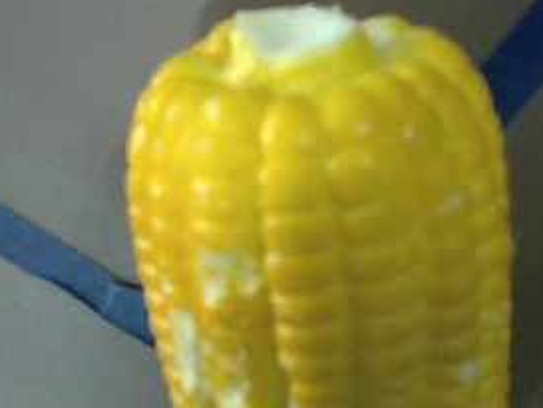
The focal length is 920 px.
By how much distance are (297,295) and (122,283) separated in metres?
0.072

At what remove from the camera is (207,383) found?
12.0cm

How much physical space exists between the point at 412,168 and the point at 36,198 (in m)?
0.085

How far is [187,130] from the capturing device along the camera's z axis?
0.351 ft

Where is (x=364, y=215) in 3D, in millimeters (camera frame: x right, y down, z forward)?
(11, 1, 105)

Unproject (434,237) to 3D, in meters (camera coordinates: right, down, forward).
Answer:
(0.019, 0.004, 0.108)

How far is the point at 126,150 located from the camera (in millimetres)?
161

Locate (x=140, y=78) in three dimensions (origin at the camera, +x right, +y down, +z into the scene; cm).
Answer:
(-2.2, -2.1, 15.4)

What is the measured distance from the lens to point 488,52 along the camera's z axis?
14.7 centimetres

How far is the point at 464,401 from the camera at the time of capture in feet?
0.396

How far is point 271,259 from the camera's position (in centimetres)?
10.7

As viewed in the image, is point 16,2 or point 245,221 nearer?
point 245,221

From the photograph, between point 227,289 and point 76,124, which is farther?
point 76,124

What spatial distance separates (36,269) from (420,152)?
0.306 ft

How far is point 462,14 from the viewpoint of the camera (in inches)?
5.70

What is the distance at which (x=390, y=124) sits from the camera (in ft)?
0.342

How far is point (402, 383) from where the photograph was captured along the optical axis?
0.382ft

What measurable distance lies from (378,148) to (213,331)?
0.101ft

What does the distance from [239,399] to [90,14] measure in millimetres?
69

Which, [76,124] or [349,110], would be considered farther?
[76,124]
